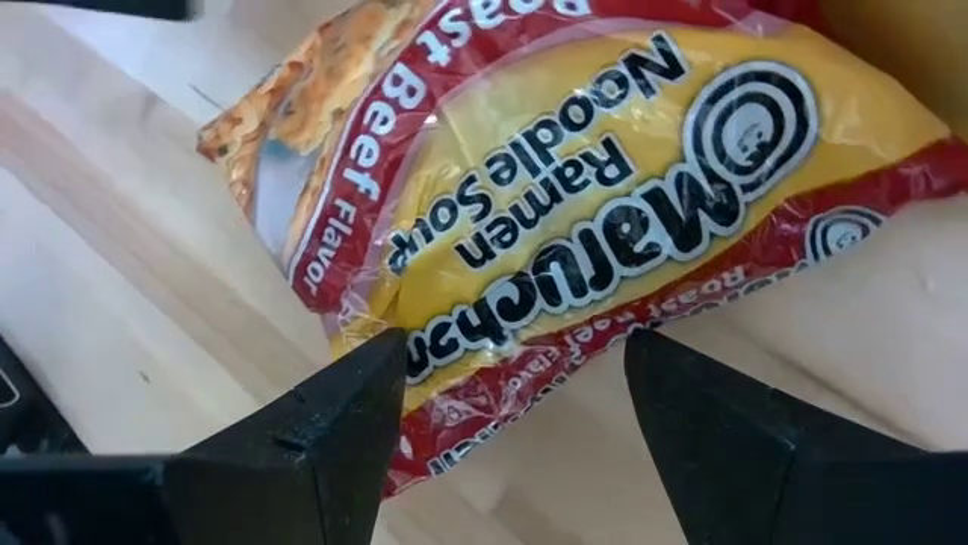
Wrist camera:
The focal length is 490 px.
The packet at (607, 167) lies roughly 0.044 m from the fingertips.
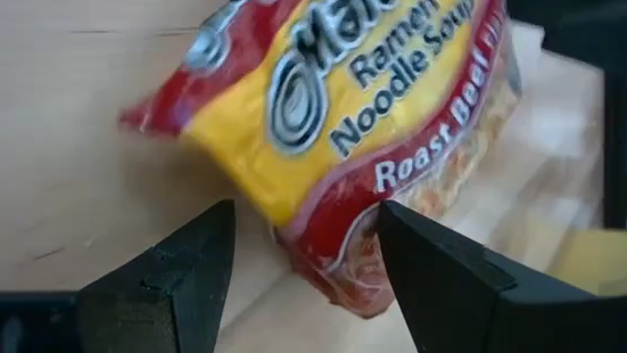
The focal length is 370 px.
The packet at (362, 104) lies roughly 0.037 m from the fingertips.
